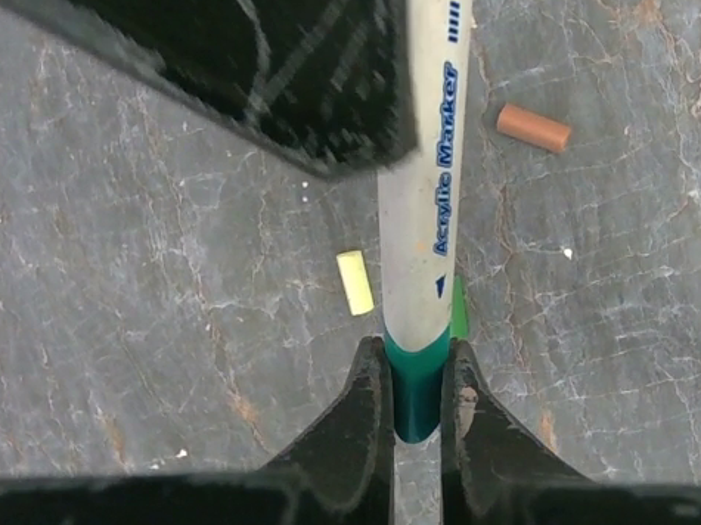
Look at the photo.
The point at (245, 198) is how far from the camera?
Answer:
~13.3 in
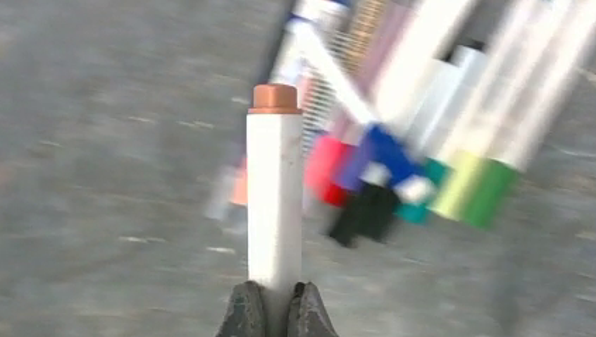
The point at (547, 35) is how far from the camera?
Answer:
~10.8 in
